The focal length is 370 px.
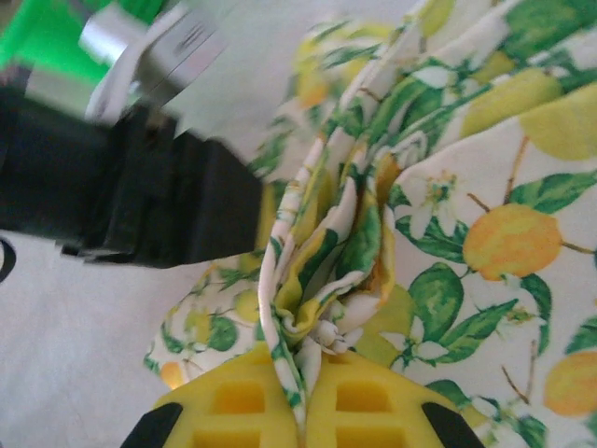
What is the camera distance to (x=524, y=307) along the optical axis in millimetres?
140

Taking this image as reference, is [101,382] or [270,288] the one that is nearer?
[270,288]

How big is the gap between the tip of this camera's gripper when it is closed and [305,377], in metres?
0.02

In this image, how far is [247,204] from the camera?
0.596 ft

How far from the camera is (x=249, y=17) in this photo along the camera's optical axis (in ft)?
0.91

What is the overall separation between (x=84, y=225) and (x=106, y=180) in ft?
0.07

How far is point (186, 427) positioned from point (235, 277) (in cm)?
16.8

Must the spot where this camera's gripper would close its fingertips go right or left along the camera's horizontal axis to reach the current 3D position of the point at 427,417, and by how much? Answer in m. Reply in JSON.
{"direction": "right", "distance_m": 0.020}

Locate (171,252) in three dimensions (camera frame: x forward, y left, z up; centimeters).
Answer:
(15.8, 5.3, -1.2)

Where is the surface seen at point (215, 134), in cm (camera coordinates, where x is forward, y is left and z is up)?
(27.0, 5.8, 6.7)

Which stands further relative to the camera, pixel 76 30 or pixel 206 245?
pixel 76 30

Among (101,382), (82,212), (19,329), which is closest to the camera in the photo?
(82,212)

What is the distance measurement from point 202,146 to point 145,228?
4.7 centimetres

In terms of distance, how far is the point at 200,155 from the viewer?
0.550ft

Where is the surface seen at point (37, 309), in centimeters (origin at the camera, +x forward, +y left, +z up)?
(33.4, 23.6, -7.7)

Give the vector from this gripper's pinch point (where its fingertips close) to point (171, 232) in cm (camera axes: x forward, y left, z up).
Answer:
(6.7, 5.5, 3.2)

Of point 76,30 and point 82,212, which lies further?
point 76,30

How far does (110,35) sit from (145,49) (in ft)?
0.07

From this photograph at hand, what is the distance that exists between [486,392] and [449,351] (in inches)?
0.78

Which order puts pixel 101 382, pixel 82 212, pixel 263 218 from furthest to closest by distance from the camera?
pixel 101 382, pixel 263 218, pixel 82 212

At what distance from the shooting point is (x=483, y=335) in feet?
0.47

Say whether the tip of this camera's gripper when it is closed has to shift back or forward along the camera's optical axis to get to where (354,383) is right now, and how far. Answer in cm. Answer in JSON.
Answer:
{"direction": "back", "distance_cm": 2.2}

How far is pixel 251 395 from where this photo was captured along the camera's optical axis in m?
0.07

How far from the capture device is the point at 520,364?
13.9 cm

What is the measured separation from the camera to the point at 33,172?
13.1cm

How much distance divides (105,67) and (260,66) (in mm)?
144

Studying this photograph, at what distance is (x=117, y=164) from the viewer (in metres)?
0.15
